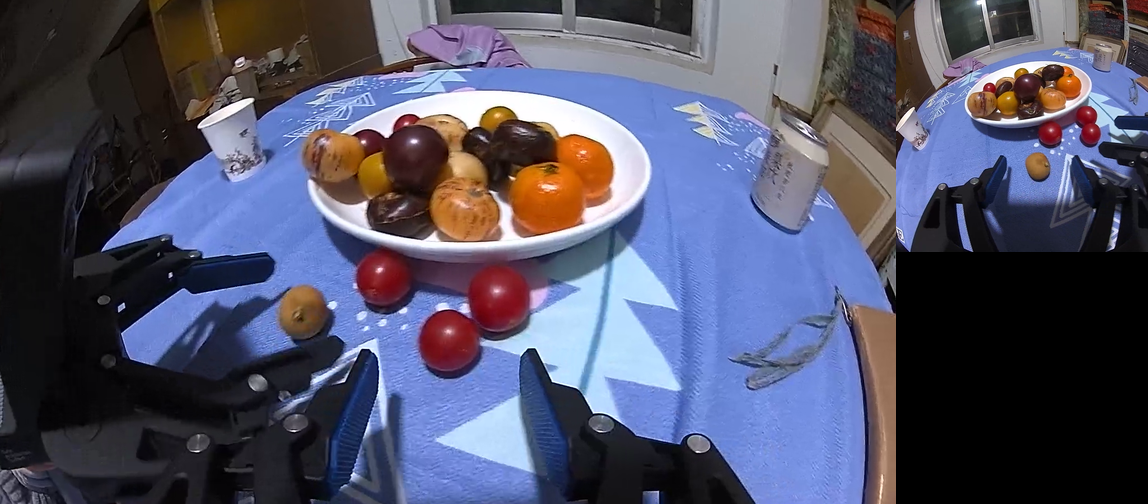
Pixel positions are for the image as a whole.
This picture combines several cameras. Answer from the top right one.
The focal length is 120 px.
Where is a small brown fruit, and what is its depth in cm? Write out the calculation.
Pixel: (1038, 168)
Edge pixels: (1027, 171), (1049, 162)
Size in the image = √((1049 - 1027)² + (171 - 162)²) = 24 px
Real size ≈ 2.4 cm
Distance from the camera = focal length × real size / size in the image = 120 × 2.4 / 24 = 12.0 cm
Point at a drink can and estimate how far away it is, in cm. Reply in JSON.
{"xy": [1102, 57], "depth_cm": 28.2}
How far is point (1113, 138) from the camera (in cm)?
14.9
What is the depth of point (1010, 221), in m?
0.093
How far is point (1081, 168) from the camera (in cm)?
9.2
